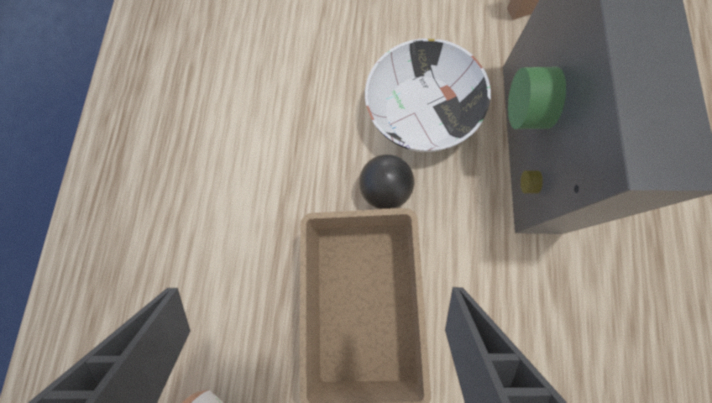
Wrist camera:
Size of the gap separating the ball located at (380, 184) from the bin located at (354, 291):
5 mm
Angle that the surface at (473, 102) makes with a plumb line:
32°
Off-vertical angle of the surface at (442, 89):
90°
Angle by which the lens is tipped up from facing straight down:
14°
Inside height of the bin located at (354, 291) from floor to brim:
43 mm
